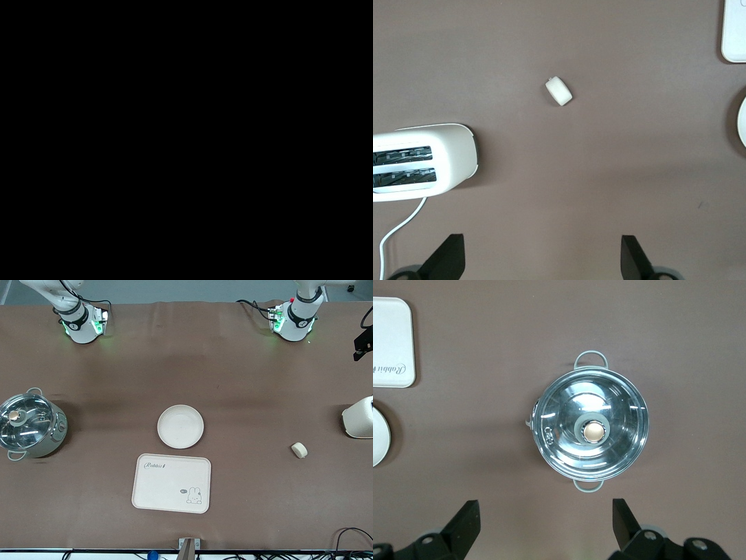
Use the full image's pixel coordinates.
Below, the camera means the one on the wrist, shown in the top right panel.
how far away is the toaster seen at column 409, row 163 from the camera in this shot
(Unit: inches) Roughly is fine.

20

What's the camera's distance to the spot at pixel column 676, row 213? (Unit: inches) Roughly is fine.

26

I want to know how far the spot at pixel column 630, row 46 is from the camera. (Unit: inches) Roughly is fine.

24

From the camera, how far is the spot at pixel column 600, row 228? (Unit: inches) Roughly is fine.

26

